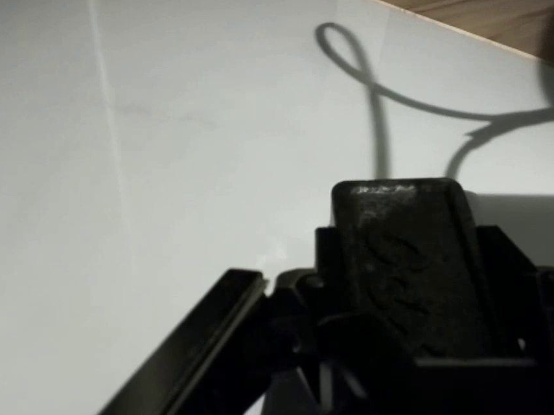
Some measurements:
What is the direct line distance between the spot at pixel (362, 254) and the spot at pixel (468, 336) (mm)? ~41mm.
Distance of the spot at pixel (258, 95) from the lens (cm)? ~40.6cm.
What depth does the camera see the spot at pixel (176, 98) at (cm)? ~41.3cm.
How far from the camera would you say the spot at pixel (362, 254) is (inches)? ~6.0in.
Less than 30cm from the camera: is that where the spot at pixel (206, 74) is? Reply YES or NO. NO.
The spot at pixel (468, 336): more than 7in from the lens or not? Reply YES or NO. NO.
